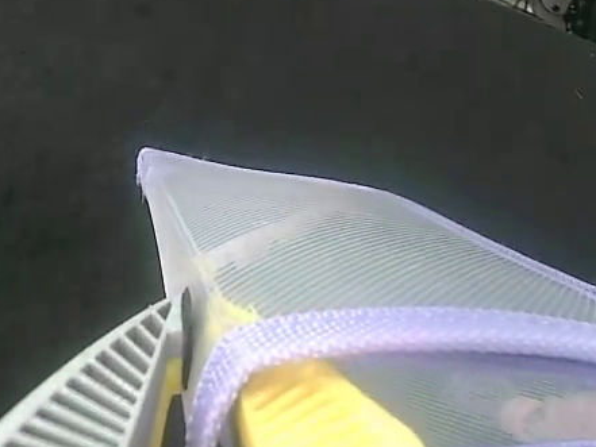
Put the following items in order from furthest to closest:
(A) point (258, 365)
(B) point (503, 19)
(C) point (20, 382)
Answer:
(B) point (503, 19), (C) point (20, 382), (A) point (258, 365)

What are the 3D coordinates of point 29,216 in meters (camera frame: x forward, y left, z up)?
(0.273, 0.122, 0.003)

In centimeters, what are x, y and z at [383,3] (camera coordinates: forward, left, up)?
(34.7, -4.8, 12.4)

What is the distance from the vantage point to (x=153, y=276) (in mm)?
276

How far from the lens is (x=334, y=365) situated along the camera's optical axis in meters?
0.10

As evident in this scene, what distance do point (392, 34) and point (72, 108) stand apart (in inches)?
6.95

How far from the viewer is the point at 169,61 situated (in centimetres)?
31.0

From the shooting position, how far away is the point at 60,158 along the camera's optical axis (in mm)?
284

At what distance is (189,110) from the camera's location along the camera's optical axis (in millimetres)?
304

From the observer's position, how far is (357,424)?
9.1cm

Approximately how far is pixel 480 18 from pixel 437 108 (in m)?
0.07

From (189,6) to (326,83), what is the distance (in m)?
0.08

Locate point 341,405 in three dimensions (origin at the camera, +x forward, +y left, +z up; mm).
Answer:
(95, -6, -28)

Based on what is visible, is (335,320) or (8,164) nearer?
(335,320)

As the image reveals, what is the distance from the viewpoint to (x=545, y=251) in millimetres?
323

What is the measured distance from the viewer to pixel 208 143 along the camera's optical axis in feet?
0.98

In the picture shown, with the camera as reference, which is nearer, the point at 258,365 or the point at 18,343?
the point at 258,365

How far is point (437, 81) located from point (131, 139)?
167 millimetres

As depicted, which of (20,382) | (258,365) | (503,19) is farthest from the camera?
(503,19)

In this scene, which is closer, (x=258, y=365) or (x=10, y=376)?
(x=258, y=365)

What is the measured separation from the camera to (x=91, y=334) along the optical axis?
263 millimetres

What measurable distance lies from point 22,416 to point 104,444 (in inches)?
0.52
